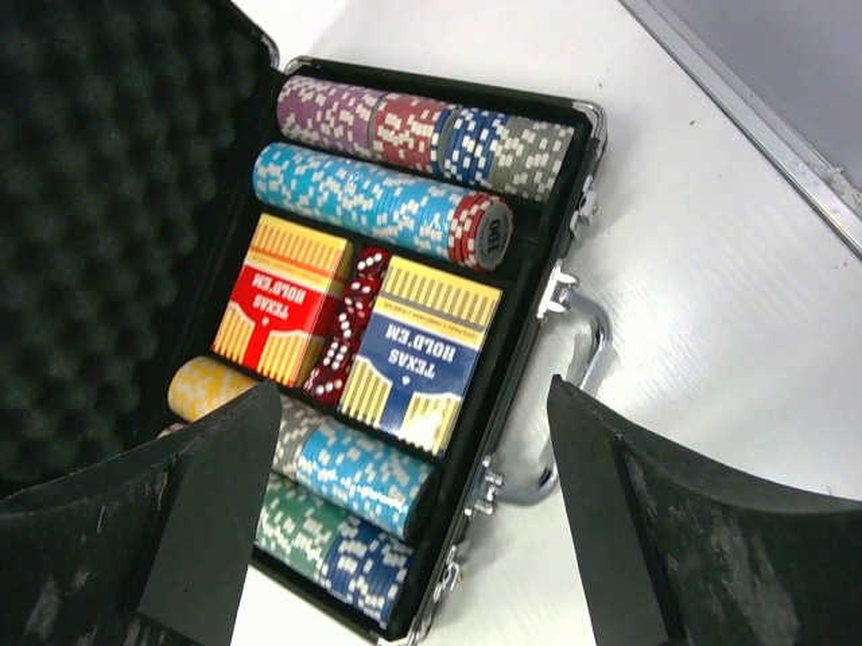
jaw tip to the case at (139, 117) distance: 24 centimetres
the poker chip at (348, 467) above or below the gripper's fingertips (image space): below
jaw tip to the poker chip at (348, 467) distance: 14 centimetres
